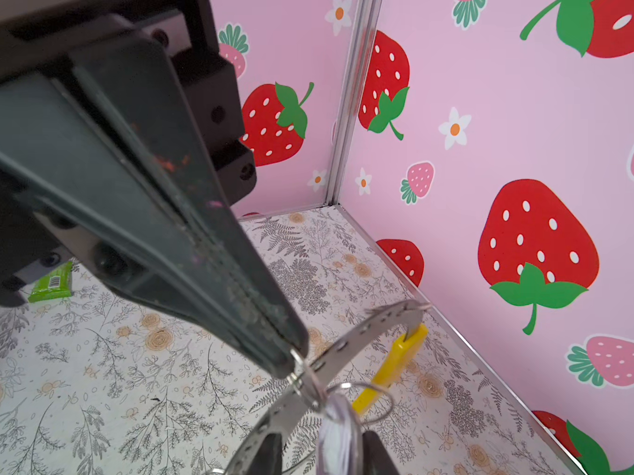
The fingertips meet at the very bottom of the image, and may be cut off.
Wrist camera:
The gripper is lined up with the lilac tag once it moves 0.6 cm to the right and 0.2 cm up.
